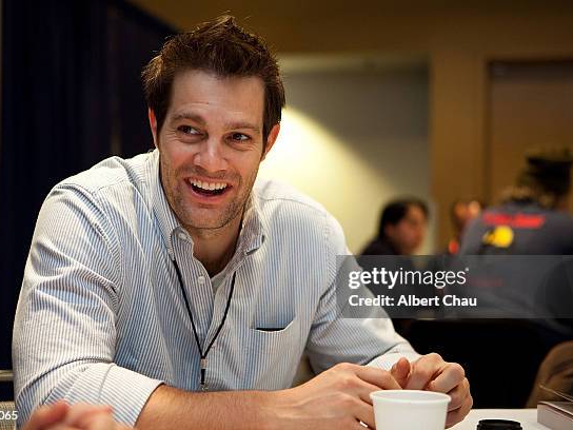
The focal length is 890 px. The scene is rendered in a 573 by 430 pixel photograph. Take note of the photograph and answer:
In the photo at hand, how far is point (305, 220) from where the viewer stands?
1.71 metres

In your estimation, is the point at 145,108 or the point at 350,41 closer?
the point at 145,108

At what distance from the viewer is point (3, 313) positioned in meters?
3.74

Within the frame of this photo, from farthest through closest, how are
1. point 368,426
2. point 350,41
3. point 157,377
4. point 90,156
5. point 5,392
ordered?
point 350,41
point 90,156
point 5,392
point 157,377
point 368,426

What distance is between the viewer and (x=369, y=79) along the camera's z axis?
6.94 m

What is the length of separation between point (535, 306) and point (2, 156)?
265 centimetres

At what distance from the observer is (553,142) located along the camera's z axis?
604 centimetres

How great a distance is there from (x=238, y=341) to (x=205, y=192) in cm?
27

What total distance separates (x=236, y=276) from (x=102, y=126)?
3.28 metres

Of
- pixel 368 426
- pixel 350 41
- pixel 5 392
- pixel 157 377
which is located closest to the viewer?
pixel 368 426

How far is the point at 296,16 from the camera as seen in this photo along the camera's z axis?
6.26m

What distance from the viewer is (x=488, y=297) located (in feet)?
5.49

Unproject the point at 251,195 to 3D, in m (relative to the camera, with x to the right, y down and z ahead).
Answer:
(-0.07, -0.04, 1.70)

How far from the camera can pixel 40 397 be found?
122 centimetres

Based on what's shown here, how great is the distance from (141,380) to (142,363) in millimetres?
271

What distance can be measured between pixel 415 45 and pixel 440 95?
0.40 metres

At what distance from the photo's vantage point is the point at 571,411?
1.33 meters

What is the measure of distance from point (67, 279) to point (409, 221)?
148 inches

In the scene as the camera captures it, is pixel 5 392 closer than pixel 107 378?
No

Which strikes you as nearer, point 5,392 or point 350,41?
point 5,392

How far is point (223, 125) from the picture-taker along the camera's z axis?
1.44 m

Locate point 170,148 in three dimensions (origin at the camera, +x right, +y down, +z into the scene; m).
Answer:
(-0.19, -0.11, 1.49)

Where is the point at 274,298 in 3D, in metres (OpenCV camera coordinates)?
(-0.02, 0.15, 1.60)
